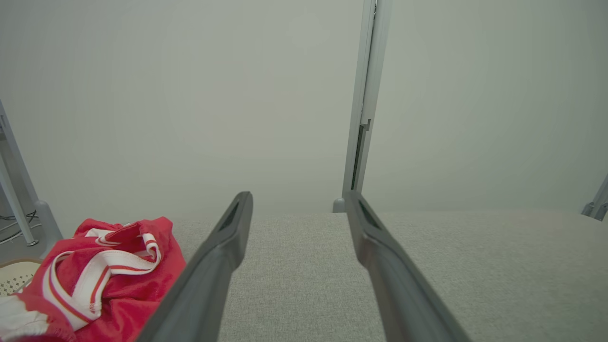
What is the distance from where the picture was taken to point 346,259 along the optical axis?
320mm

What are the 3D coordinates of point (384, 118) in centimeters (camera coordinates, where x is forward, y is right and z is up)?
(69.1, 23.8, 18.8)

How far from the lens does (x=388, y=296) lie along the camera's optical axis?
6.3cm

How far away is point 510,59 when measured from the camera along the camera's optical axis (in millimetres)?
641

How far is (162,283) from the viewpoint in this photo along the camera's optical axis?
8.71 inches

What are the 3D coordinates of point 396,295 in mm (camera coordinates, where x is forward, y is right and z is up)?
(61, 25, -30)

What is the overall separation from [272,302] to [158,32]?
2.153ft

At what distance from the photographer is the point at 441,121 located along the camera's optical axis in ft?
2.305

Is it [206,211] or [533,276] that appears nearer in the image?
[533,276]

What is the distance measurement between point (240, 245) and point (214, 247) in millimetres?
10

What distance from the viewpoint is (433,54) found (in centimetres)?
62.8

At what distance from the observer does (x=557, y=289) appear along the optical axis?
0.902ft

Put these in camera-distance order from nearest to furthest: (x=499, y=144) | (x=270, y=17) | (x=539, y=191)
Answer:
1. (x=270, y=17)
2. (x=499, y=144)
3. (x=539, y=191)

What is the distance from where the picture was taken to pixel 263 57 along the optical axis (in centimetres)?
59.5

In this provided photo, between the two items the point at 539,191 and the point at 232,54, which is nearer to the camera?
the point at 232,54

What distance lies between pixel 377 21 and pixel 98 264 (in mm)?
734

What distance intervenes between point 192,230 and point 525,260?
0.513 metres

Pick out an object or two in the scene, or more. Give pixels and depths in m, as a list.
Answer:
- garment [100, 280]: 0.209 m
